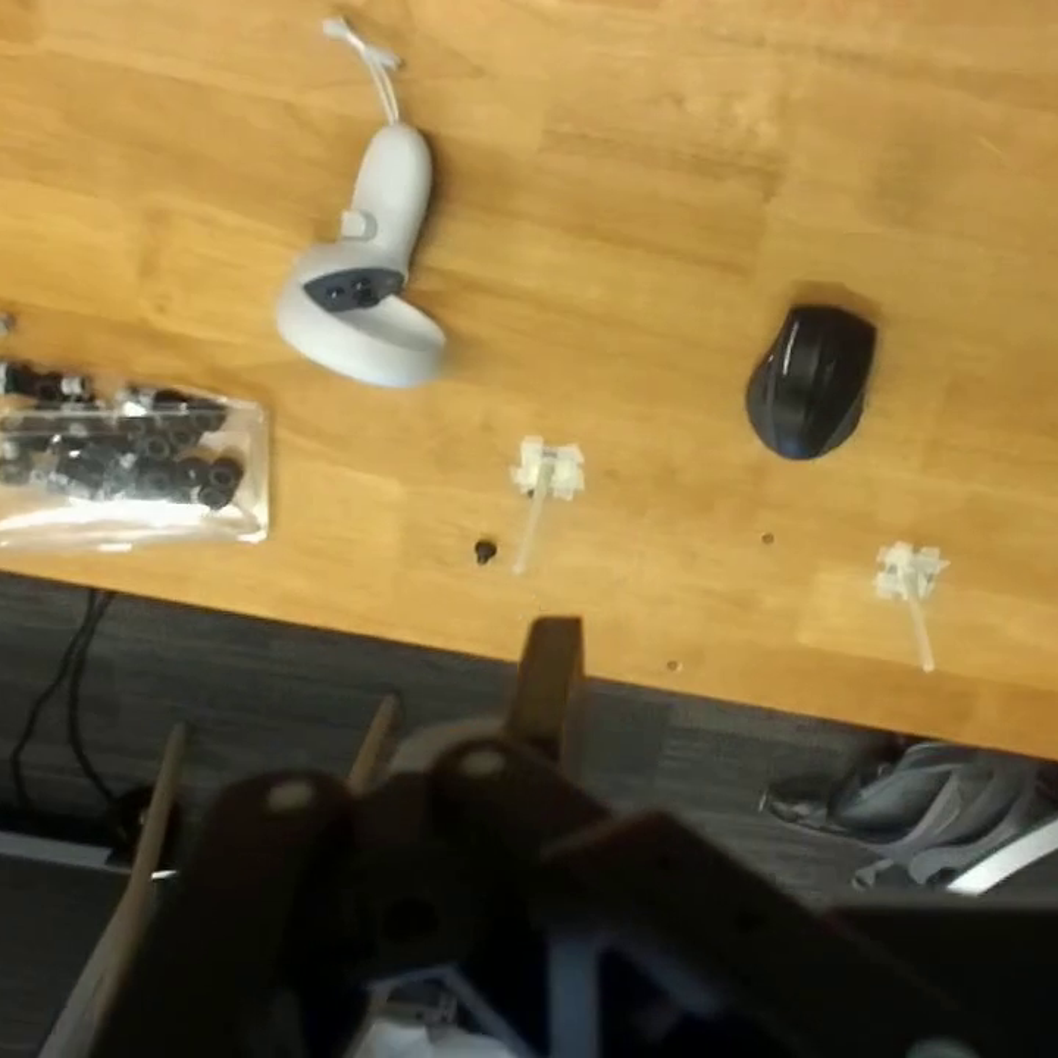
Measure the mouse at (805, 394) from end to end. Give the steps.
Real size ≈ 9.6 cm
Edge pixels: (793, 459), (823, 305)
Size in the image = √((823 - 793)² + (459 - 305)²) = 157 px
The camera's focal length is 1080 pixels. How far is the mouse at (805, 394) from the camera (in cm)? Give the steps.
Distance from the camera = focal length · real size / size in the image = 1080 · 9.6 / 157 = 66.0 cm
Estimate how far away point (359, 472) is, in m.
0.72
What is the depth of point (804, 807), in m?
1.93
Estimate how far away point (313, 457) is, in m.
0.72
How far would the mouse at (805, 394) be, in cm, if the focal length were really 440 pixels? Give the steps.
Distance from the camera = focal length · real size / size in the image = 440 · 9.6 / 157 = 26.9 cm
